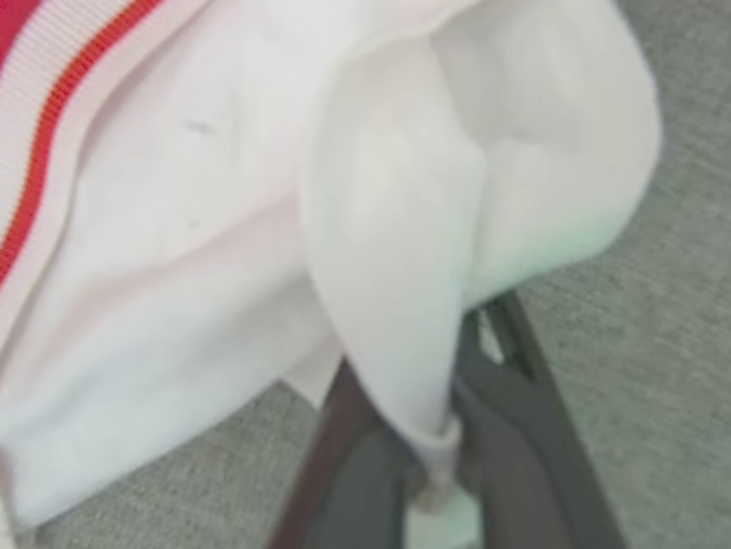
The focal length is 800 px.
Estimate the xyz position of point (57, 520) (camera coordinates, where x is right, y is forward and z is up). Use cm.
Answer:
(-5.3, 14.4, -4.2)

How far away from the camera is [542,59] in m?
0.11

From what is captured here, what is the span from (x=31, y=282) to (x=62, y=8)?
4.3 centimetres

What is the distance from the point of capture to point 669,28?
0.417 feet

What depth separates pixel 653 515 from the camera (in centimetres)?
14.1

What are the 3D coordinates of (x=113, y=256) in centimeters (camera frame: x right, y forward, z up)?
(-3.9, 12.6, 0.3)

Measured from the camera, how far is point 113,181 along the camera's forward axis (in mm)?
127

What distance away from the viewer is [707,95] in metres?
0.13

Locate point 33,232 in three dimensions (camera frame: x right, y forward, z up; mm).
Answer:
(-52, 129, 7)

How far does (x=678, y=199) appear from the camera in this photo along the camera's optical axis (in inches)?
5.17

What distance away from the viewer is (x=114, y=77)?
12.4cm

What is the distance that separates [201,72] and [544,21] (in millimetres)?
52

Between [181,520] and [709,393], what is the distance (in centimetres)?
9.4

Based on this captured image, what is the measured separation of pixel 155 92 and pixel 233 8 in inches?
0.72

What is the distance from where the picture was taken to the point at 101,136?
0.421 ft

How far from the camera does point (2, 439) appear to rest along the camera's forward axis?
5.36 inches
